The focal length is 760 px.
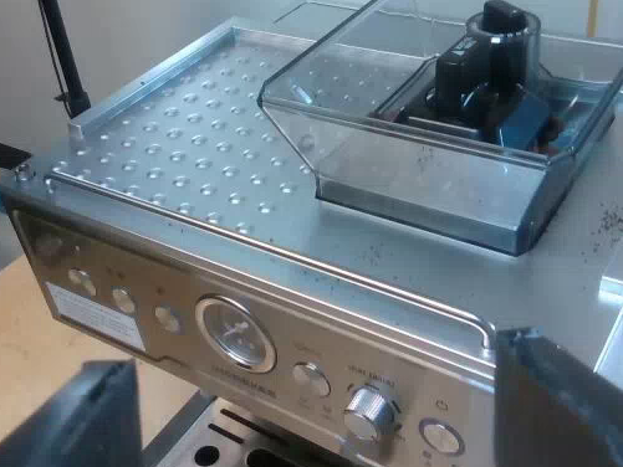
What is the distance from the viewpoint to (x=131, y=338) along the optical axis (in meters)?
0.414

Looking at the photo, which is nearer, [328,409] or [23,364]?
[328,409]

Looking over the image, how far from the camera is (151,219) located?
1.167 ft

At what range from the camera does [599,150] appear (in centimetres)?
36.8

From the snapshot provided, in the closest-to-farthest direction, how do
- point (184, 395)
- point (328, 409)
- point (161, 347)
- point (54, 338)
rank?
1. point (328, 409)
2. point (161, 347)
3. point (184, 395)
4. point (54, 338)

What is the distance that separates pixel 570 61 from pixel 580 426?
1.119 feet

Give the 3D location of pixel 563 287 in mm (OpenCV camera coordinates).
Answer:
(97, 21, 295)

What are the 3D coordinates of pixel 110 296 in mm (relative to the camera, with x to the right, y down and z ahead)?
(-105, 33, 396)

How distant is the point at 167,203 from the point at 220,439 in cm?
27.9

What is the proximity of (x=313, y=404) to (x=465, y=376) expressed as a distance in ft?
0.304

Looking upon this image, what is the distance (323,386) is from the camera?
332 mm

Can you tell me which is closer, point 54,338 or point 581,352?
point 581,352

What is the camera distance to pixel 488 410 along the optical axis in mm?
279

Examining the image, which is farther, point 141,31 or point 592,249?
point 141,31

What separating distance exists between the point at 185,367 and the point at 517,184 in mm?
201

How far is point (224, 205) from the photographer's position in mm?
361

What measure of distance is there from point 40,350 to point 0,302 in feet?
0.338

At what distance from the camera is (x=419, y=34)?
0.420 metres

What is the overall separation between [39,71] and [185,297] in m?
1.876

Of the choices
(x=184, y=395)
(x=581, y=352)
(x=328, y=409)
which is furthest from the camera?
(x=184, y=395)

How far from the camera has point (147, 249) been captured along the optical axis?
0.349 metres

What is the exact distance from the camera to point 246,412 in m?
0.603

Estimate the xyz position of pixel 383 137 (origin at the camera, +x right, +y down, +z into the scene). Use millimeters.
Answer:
(29, -38, 302)
